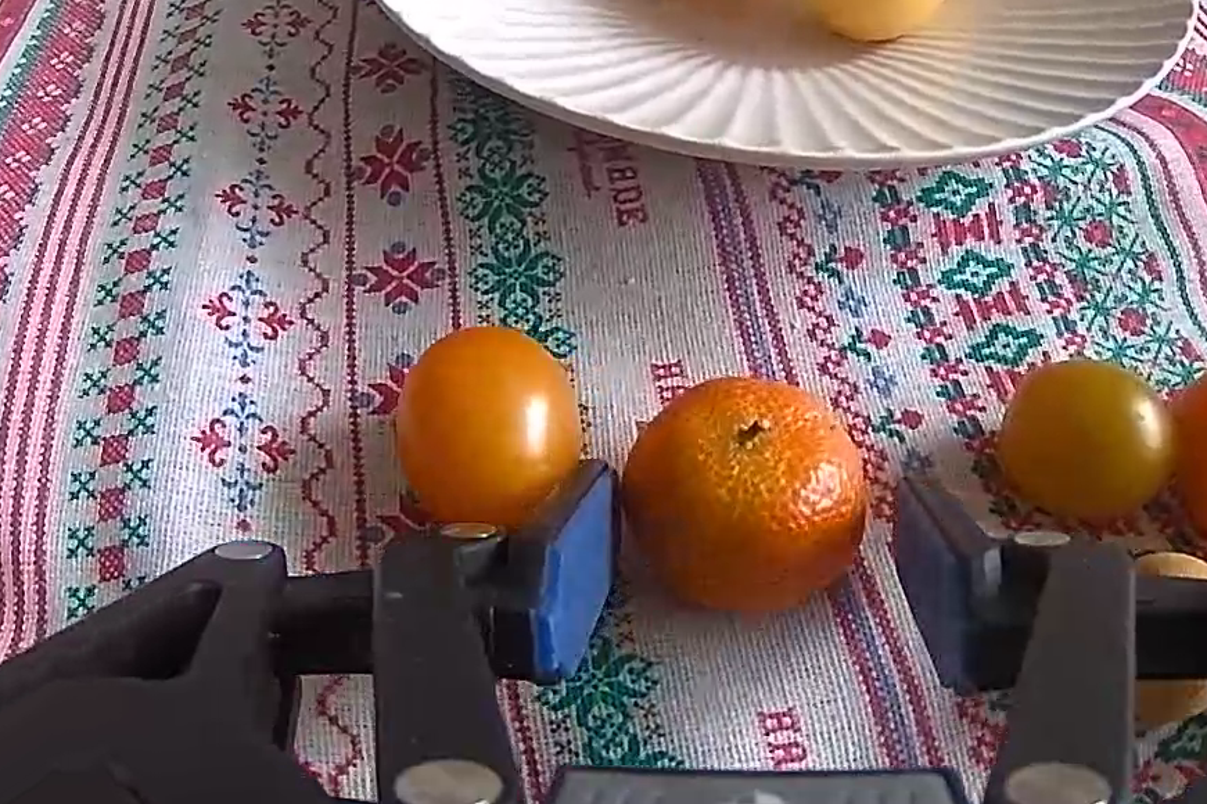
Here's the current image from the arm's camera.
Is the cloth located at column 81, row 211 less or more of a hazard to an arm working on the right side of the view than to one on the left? Less.
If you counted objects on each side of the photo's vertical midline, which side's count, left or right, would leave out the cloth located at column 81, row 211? Right.
